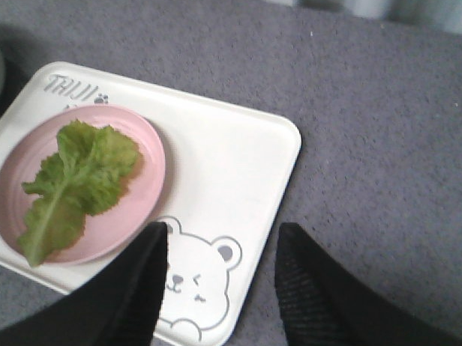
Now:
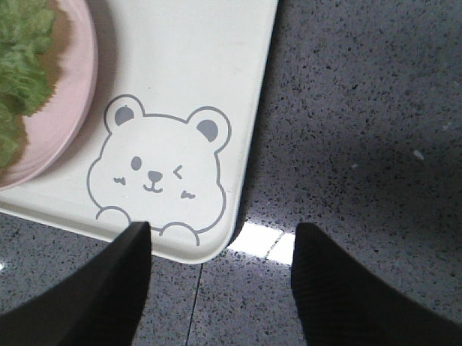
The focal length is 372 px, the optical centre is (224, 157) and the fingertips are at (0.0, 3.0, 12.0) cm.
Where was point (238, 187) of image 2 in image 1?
[241, 299]
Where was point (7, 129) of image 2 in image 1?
[74, 222]
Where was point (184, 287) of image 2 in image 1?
out of view
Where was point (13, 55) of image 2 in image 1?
[101, 173]
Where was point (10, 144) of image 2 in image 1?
[72, 233]
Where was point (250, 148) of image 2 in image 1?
[255, 271]
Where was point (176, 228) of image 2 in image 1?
[185, 323]
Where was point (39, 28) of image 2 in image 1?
[123, 160]
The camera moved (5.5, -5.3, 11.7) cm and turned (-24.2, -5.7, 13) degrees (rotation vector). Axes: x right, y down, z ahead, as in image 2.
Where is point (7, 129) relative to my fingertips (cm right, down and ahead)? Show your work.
Match in image 1: (74, 222)
Lens distortion: small
Corrected for the turn = (74, 222) rotated by (24.2, 5.7, -13) degrees = (116, 91)
Shift in x = 116 - 7 = 109 px
Pixels from centre = 116 - 224 = -108 px
Depth = (focal length · move right - pixels from centre · move ahead) / shift = (372 · 5.5 - (-108) · 11.7) / 109 = (2046 - (-1263.6)) / 109 = 3309.6 / 109 = 30.4 cm
Right of the camera = (x - centre x) · depth / focal length = (7 - 224) · 30.4 / 372 = -17.7 cm
Down from the camera = (y - centre y) · depth / focal length = (129 - 157) · 30.4 / 372 = -2.3 cm
From the fingertips = (right, down, depth) - fingertips = (-17.7, -2.3, 30.4) - (0.0, 3.0, 12.0) = (-17.7, -5.3, 18.4) cm
If I closed now, would that point be between the fingertips? no
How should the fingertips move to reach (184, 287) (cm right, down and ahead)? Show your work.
Match in image 1: out of view, so can't triangulate
Estimated depth ≈ 27.7 cm
Right of the camera = (x - centre x) · depth / focal length = (184 - 224) · 27.7 / 372 = -3.0 cm
Down from the camera = (y - centre y) · depth / focal length = (287 - 157) · 27.7 / 372 = 9.7 cm
From the fingertips = (right, down, depth) - fingertips = (-3.0, 9.7, 27.7) - (0.0, 3.0, 12.0) = (-3.0, 6.7, 15.7) cm
If I closed now, would that point be between the fingertips? no
